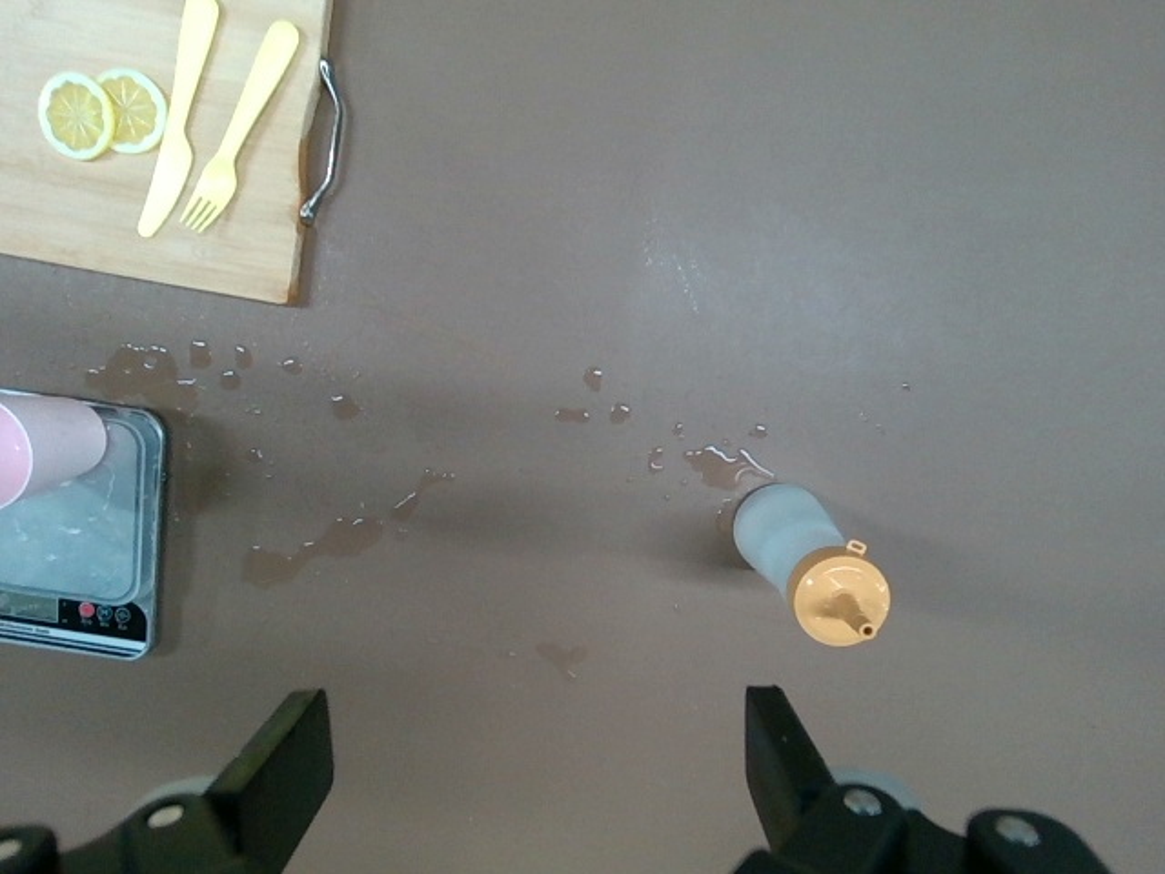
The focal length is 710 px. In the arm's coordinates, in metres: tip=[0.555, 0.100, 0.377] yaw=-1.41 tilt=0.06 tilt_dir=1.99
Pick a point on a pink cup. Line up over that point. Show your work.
Pink cup: at (55, 437)
Going straight down, the gripper lands at: (598, 451)
Offset right in the image ≈ -0.352 m
Offset up in the image ≈ 0.025 m
Image right, in the arm's axes = (cos(yaw), sin(yaw)) = (cos(-1.41), sin(-1.41)) = (0.160, -0.987)
Image up, in the arm's axes = (-sin(yaw), cos(yaw)) = (0.987, 0.160)
Move = offset right × image right + offset up × image up = -0.352 × (0.160, -0.987) + 0.025 × (0.987, 0.160) = (-0.032, 0.351) m
New position = tip + move = (0.555, 0.100) + (-0.032, 0.351) = (0.523, 0.451) m
Distance to move = √((-0.032)² + 0.351²) = 0.352 m
Lined up to begin with (within 0.02 m)? 0.352 ≥ 0.02, so no
